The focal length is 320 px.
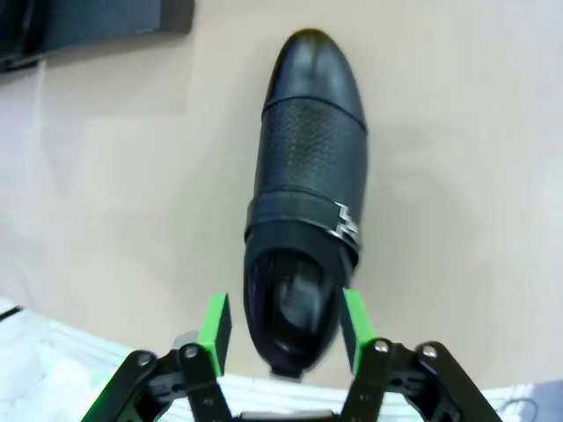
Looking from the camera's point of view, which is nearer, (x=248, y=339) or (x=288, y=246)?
(x=288, y=246)

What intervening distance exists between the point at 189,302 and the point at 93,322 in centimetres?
15.8

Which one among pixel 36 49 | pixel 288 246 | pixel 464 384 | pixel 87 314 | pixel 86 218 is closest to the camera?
pixel 464 384

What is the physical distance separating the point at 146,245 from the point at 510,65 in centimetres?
41.5

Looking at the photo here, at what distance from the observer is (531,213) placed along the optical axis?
249 mm

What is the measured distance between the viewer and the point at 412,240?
274 mm

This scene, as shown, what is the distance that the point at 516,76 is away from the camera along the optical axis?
22.8cm

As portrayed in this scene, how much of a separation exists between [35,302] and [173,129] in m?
0.351

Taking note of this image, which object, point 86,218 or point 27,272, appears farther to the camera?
point 27,272

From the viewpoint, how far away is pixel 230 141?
0.282 metres

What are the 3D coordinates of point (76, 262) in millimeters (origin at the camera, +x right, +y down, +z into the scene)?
(-255, 56, 336)

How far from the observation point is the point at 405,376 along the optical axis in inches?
3.61

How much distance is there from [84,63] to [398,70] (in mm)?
338

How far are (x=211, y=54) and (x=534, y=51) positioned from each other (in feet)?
1.078

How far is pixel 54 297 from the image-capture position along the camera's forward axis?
356 millimetres

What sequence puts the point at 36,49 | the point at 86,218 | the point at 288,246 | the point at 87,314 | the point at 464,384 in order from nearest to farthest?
1. the point at 464,384
2. the point at 288,246
3. the point at 36,49
4. the point at 86,218
5. the point at 87,314

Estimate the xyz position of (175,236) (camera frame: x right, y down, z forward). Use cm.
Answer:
(-10.6, 1.9, 30.7)

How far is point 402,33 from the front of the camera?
240 mm

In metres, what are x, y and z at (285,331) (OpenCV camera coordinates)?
(0.002, 0.075, 0.200)

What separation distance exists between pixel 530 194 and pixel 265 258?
26.5 centimetres

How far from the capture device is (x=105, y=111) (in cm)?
29.4

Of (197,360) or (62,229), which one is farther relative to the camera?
(62,229)

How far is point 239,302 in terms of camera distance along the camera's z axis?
1.020 ft
